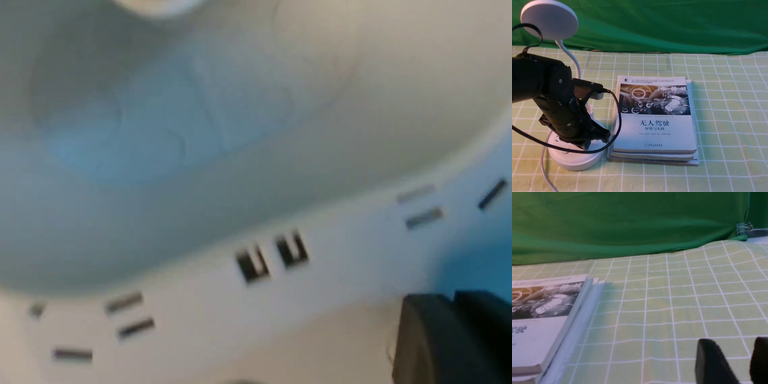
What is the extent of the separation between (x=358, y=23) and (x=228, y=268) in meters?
0.054

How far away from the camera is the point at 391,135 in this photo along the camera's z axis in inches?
3.32

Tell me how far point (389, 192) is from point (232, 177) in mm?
50

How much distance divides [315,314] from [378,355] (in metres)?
0.018

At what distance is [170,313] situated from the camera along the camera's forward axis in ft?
0.413

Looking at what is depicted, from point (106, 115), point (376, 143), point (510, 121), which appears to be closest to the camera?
point (510, 121)

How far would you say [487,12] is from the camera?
67 mm

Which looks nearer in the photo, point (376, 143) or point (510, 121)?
point (510, 121)

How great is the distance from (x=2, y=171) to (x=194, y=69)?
0.044 m

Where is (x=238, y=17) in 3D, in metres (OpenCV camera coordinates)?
(-0.003, -0.033, 0.115)

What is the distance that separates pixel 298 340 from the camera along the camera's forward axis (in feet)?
0.431

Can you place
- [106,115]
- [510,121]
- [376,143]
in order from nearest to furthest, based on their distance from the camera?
[510,121]
[376,143]
[106,115]

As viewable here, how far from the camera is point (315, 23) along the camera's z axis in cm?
11.5

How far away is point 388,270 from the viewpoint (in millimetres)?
130

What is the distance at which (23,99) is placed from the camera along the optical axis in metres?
0.105

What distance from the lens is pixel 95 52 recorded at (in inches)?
4.39

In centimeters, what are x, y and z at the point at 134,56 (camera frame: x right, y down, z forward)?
(-2.3, -2.5, 11.3)

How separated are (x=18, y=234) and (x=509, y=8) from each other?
0.064m

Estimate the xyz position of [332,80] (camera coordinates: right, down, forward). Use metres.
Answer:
(0.015, -0.021, 0.117)

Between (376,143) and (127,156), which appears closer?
(376,143)

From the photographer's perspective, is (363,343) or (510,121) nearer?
(510,121)

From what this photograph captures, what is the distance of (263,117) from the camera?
119 mm
